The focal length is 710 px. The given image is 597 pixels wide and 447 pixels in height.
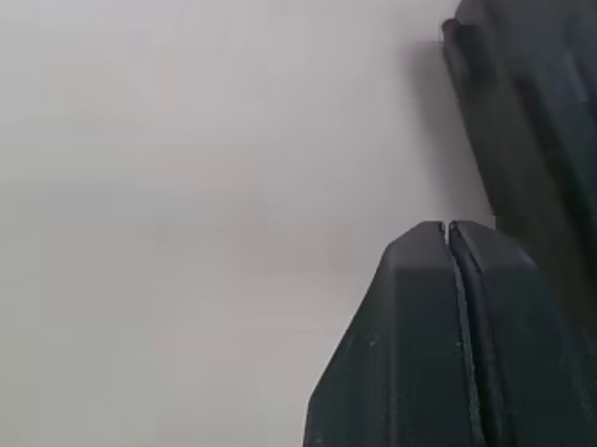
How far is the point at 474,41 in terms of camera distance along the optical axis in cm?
21.2

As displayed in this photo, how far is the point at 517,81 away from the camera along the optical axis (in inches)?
7.56

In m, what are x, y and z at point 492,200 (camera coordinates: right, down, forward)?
(0.054, -0.006, 0.191)

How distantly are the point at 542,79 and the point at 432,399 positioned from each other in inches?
6.06

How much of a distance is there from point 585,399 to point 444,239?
0.03m

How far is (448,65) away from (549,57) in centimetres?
3.5

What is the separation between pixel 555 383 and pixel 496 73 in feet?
0.51

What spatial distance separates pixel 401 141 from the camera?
0.20 meters

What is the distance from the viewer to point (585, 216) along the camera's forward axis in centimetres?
15.8

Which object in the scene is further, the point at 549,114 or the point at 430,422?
the point at 549,114

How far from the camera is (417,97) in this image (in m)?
0.21

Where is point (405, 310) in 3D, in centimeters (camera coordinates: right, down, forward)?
(1.1, 0.9, 6.9)

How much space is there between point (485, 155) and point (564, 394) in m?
0.14

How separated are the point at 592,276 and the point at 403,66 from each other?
0.327 ft

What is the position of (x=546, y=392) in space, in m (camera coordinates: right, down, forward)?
(0.022, 0.015, 0.061)

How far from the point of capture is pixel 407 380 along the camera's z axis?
6.2 centimetres

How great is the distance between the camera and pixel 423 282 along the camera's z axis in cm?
7.3

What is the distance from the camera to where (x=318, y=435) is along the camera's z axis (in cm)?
6.4

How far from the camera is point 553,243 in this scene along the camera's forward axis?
0.529 ft
